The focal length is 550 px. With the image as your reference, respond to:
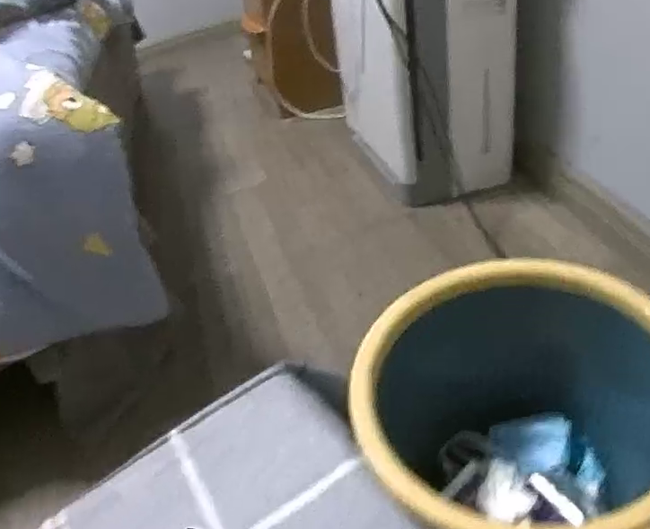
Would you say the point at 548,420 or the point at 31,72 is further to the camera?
the point at 31,72

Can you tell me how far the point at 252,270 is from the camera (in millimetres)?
975

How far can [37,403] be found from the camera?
81.7cm

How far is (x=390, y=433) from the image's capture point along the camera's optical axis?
0.41 meters

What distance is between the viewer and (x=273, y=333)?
835 mm

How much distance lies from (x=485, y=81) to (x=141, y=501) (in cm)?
86.5

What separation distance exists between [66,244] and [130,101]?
3.822 ft

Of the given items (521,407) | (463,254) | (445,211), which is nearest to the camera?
(521,407)

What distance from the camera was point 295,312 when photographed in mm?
860

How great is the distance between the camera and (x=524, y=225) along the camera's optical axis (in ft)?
3.12

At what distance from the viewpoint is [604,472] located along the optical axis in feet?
1.50

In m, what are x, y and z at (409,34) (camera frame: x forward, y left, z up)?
(0.855, -0.120, 0.384)

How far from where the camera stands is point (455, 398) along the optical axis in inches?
19.59

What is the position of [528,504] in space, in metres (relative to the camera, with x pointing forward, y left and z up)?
(0.414, -0.169, -0.202)

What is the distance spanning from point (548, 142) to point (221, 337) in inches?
27.54

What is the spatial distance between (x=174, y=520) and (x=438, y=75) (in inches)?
31.70

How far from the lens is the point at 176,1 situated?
2.76m

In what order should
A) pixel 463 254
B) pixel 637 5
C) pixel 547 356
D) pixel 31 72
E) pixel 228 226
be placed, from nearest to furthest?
1. pixel 547 356
2. pixel 31 72
3. pixel 637 5
4. pixel 463 254
5. pixel 228 226

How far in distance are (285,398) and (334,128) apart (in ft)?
3.66

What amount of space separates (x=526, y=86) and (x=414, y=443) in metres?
0.81

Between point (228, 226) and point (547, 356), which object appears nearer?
point (547, 356)

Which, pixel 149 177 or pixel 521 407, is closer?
pixel 521 407

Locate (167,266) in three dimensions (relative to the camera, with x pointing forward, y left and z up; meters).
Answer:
(1.048, 0.306, 0.006)
